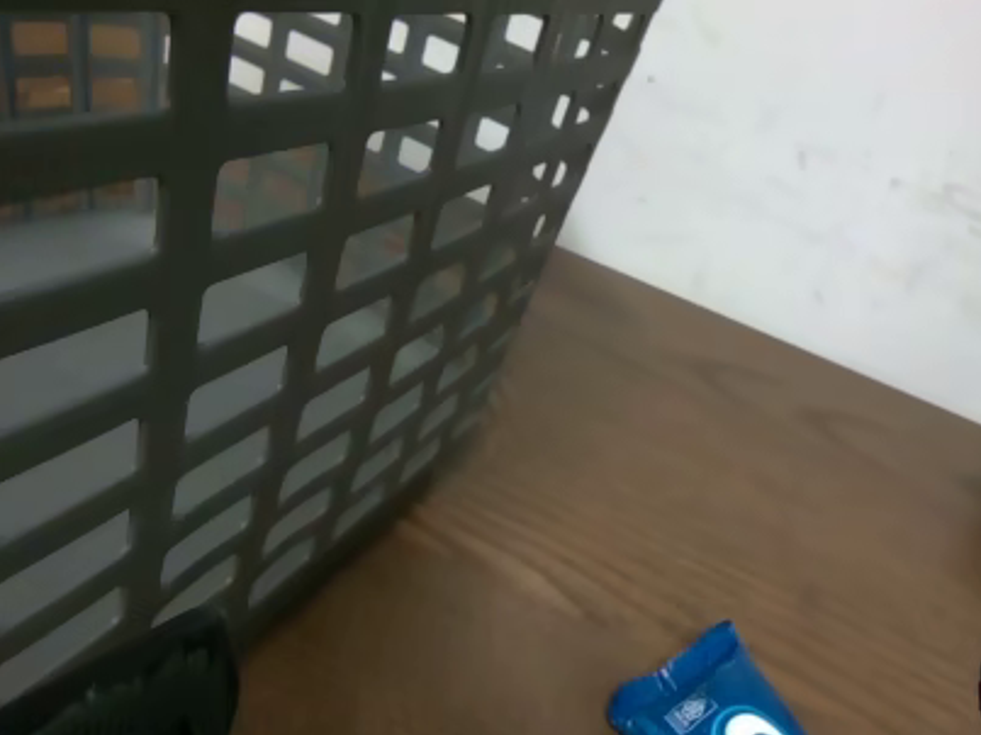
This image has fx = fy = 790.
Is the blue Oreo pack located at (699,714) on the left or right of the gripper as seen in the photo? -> Right.
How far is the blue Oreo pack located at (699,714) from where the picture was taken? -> 27.4 centimetres.
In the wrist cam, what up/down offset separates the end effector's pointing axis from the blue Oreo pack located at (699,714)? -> Down by 15.4 centimetres.
